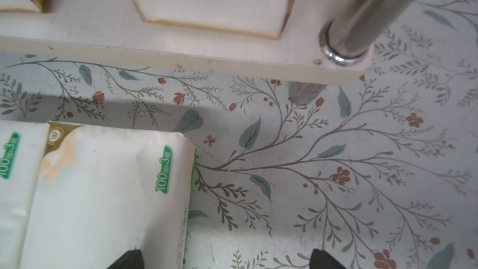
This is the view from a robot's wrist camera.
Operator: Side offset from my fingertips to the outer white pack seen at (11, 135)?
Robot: That's 140 millimeters to the left.
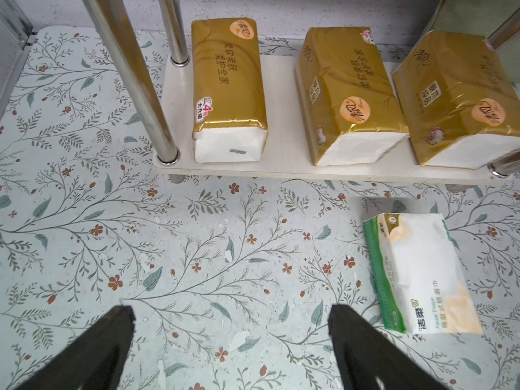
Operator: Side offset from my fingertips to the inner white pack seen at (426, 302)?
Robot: That's 218 millimeters to the right.
